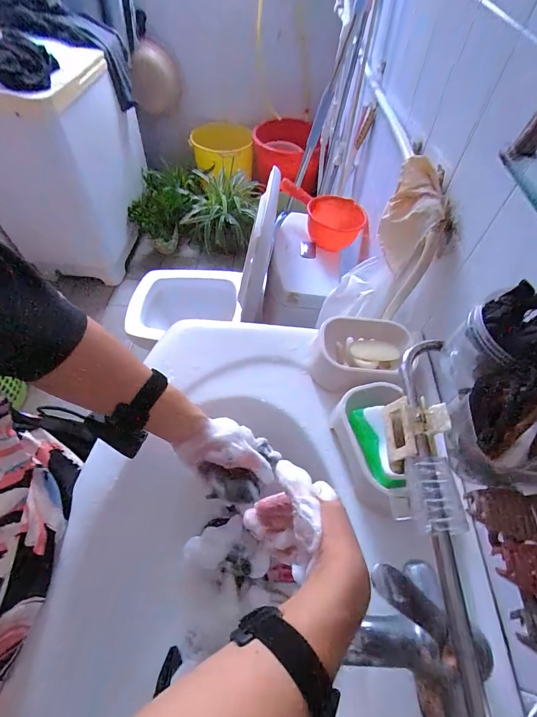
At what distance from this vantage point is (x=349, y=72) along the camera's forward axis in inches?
46.64

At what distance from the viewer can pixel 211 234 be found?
1863 mm

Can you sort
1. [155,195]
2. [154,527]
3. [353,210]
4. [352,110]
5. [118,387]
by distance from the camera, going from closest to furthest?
[118,387] < [154,527] < [353,210] < [352,110] < [155,195]

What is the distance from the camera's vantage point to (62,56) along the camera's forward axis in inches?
50.42

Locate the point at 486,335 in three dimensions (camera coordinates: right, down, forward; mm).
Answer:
(164, -17, 253)

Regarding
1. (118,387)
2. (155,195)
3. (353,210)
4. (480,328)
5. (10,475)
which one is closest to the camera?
(480,328)

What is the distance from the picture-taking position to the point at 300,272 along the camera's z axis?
3.947ft

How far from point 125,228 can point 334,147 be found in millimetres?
1126

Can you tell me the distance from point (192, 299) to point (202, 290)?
51mm

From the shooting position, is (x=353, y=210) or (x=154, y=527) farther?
(x=353, y=210)

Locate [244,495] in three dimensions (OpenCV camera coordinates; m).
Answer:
(-0.029, 0.170, 0.415)

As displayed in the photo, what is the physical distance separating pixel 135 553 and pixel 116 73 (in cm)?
180.7

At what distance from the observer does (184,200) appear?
69.37 inches

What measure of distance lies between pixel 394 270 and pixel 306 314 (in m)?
0.410

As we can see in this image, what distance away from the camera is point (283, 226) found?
1.068 metres

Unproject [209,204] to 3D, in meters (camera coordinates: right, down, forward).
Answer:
(-0.318, -0.834, 1.818)

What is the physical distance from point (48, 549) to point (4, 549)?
8.3 centimetres

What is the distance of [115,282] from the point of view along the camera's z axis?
1.817 meters

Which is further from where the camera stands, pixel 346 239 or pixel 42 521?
pixel 346 239

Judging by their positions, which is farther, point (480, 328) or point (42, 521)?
point (42, 521)

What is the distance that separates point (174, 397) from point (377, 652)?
31.4 centimetres

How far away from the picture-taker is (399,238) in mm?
552

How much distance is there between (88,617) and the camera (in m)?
0.448
